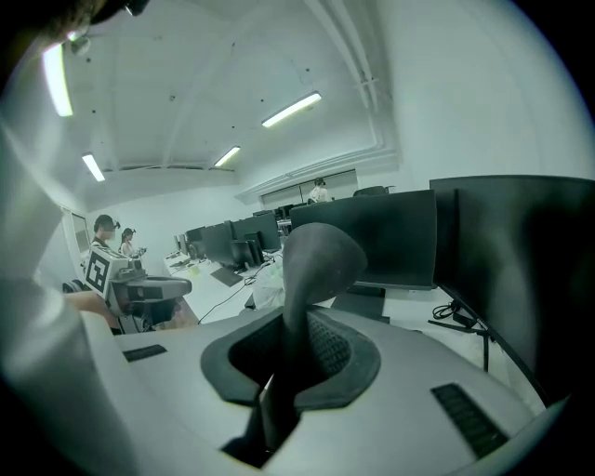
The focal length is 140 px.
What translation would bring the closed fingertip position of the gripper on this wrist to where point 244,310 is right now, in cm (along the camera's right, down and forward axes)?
(-24.9, 31.6, 50.7)

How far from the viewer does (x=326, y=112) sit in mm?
2618

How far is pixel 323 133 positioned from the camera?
282.8 cm

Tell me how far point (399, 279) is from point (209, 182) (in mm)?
5443

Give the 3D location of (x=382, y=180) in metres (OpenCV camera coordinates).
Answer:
(1.982, -1.259, 2.821)

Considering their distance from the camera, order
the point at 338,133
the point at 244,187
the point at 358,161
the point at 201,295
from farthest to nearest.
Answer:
the point at 244,187 → the point at 358,161 → the point at 338,133 → the point at 201,295

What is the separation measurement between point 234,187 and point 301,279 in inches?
229.11

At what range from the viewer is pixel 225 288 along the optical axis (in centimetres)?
91.7

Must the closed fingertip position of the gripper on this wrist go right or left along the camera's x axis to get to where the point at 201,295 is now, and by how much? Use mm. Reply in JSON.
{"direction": "left", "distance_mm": 690}

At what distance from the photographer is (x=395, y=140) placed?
2.209m

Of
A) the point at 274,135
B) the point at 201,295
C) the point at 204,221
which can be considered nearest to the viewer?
the point at 201,295

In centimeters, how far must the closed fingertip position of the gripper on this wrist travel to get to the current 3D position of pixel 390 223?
43.1

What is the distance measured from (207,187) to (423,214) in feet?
17.556

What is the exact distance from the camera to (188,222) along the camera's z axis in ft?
11.745

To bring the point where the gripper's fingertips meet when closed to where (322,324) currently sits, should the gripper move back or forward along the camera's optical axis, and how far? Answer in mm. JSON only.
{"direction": "back", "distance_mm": 25}

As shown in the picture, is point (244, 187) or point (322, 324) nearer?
point (322, 324)

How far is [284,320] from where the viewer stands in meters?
0.100

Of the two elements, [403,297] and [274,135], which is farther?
[274,135]

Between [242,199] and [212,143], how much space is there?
2425 millimetres

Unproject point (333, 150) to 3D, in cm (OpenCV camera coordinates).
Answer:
(84.1, -195.1, 286.9)

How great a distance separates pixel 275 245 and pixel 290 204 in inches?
122.07

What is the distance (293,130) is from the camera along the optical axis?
10.446 feet

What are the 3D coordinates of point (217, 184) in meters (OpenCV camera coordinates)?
(-2.822, -1.810, 4.446)

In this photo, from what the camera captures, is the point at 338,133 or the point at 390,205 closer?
the point at 390,205

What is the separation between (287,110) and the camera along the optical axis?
6.172ft

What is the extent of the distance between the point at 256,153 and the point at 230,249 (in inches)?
166.06

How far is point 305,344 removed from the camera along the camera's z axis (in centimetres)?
9.7
